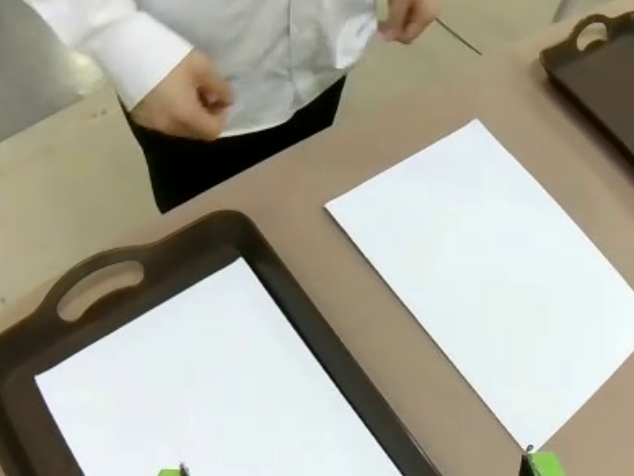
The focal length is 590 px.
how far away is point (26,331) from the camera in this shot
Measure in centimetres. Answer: 45.8
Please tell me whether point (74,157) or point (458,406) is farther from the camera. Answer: point (74,157)
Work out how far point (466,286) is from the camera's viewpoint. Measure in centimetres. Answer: 53.3
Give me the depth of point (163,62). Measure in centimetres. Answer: 47.9
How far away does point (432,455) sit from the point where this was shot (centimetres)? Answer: 45.6
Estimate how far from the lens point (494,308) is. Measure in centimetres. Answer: 52.5
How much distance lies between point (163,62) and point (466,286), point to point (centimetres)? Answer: 33.7
